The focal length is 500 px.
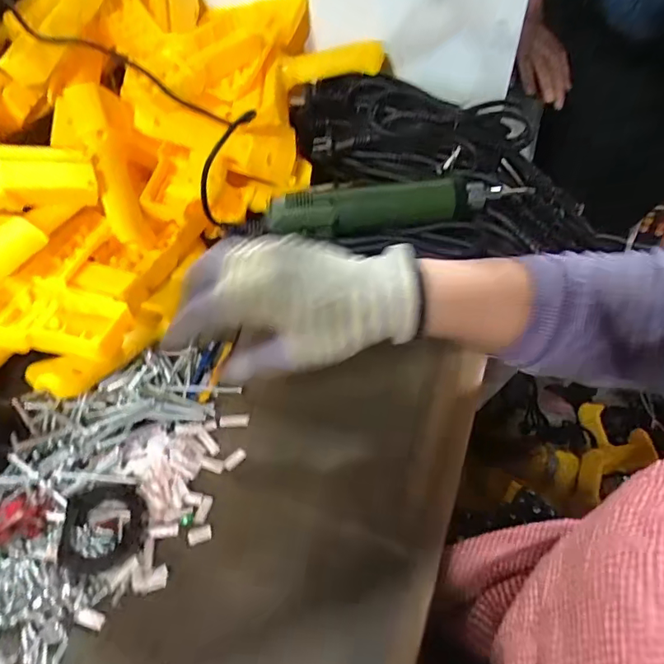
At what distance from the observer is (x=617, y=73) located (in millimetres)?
709

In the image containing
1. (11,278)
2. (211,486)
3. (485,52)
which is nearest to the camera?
(211,486)

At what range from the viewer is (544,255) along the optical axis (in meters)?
0.369

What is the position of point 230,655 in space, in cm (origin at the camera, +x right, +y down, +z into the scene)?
(-5.9, 18.9, 29.1)

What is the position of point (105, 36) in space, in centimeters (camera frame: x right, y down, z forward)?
(-21.5, -28.1, 47.5)

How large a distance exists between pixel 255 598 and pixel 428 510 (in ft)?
0.404

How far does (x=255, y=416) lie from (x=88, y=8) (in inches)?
16.35

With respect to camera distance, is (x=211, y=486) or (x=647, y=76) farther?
(x=647, y=76)

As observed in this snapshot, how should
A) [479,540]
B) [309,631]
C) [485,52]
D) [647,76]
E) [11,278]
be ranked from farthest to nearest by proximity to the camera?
[647,76] > [485,52] > [479,540] > [11,278] > [309,631]

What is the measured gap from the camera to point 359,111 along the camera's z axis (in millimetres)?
519

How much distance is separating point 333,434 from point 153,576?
0.154 metres

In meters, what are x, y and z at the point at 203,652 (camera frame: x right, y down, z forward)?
(-0.076, 0.188, 0.293)

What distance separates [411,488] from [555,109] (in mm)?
646

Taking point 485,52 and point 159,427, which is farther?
point 485,52

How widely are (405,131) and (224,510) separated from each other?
0.384m

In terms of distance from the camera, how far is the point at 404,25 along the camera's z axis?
49.1cm

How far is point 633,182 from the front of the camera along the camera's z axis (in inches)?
35.32

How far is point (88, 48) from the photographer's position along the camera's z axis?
1.466 ft

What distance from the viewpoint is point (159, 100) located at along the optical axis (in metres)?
0.445

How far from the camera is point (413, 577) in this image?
0.309 meters

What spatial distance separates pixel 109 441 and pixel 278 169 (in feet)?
0.981

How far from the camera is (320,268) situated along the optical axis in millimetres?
315

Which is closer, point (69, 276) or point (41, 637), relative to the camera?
point (41, 637)
